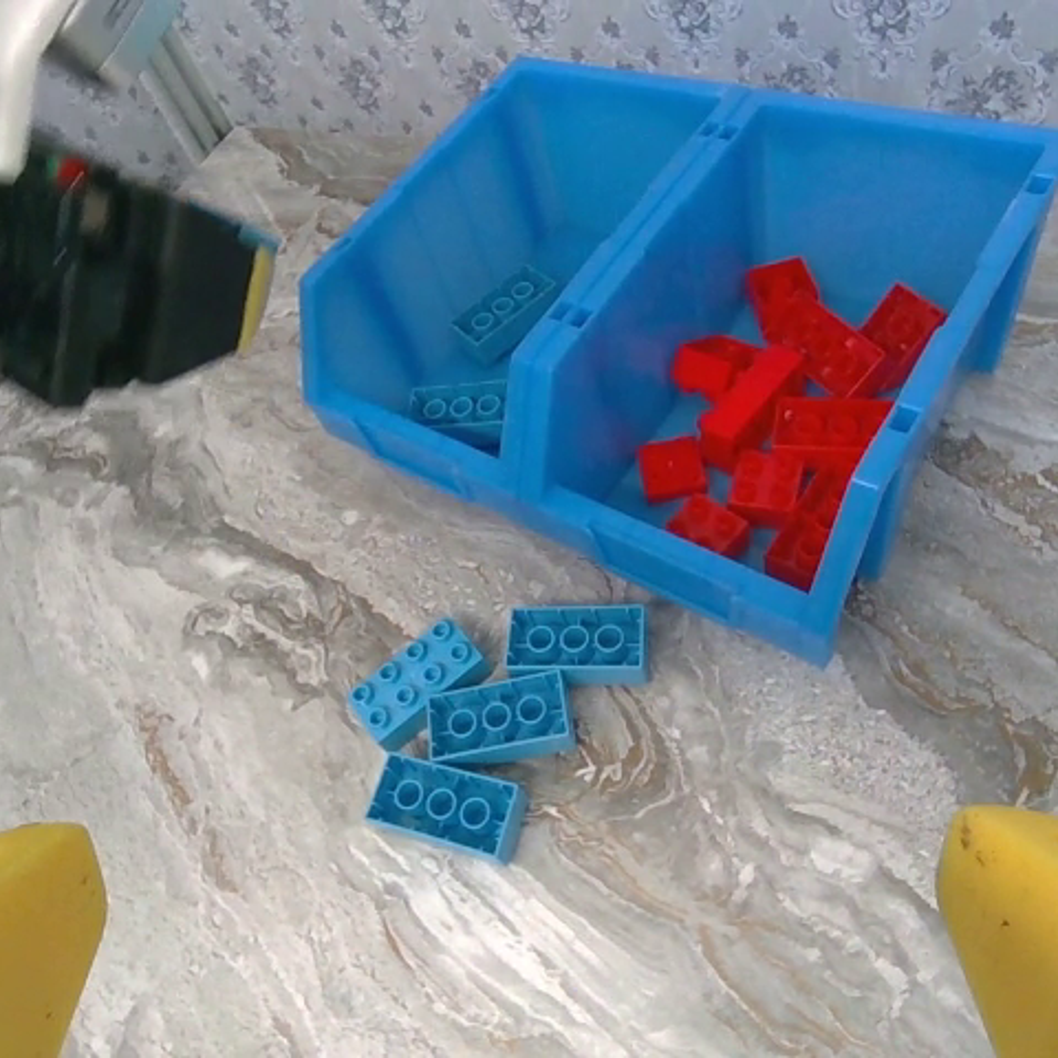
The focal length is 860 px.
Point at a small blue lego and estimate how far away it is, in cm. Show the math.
Position in the image: (455, 810)
Endpoints: (378, 789), (521, 826)
Span in the image = sqrt((521 - 378)^2 + (826 - 789)^2) = 148 px
Actual span: about 6.7 cm
Distance from the camera = focal length * actual span / span in the image = 860 * 6.7 / 148 = 38.9 cm
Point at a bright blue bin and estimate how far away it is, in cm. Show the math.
Position in the image: (631, 241)
Endpoints: (547, 534), (761, 92)
Span in the image = sqrt((761 - 547)^2 + (534 - 92)^2) = 491 px
Actual span: about 24.6 cm
Distance from the camera = focal length * actual span / span in the image = 860 * 24.6 / 491 = 43.1 cm
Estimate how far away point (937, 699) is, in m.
0.362
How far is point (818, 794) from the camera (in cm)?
35.4
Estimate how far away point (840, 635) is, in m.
0.388
